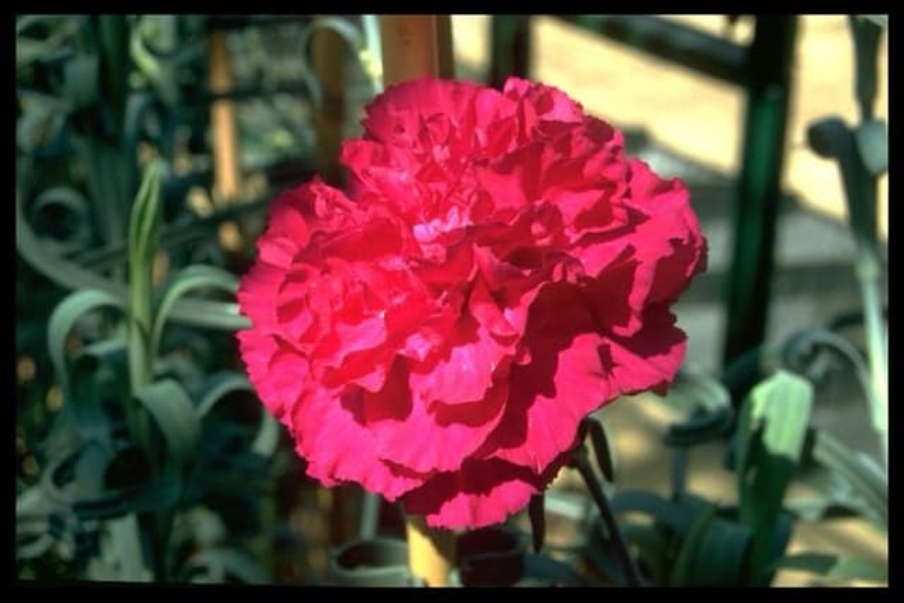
est. distance the vertical wooden stake located at [401, 65] to the green leaf located at [100, 283]: 11.5 cm
the vertical wooden stake located at [401, 65] depth from viewpoint: 37.4 cm
the dense petal cluster located at [468, 294] distance from the narrow green leaf located at [143, 277]: 10.9 cm
more remote of the narrow green leaf located at [143, 277] and the dense petal cluster located at [468, 294]: the narrow green leaf
camera-to-green leaf located at [100, 283] distance: 46.2 cm
camera depth of pixel [376, 445]: 32.7 cm
